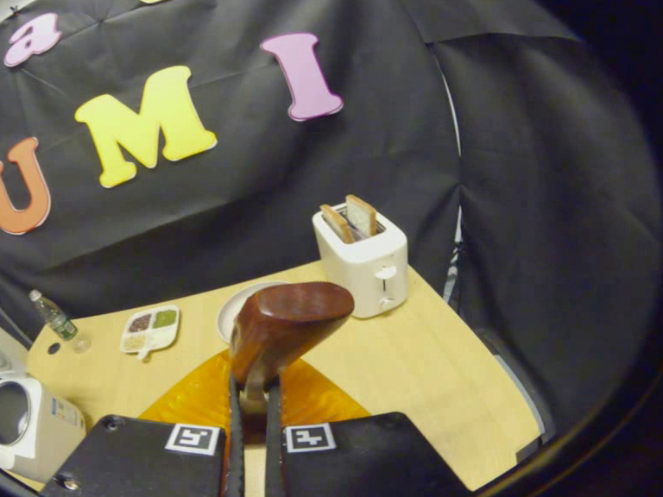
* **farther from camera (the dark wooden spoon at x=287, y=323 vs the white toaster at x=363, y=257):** white toaster
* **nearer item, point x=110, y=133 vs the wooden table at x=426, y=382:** wooden table at x=426, y=382
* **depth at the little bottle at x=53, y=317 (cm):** 37.2
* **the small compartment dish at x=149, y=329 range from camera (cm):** 51.9
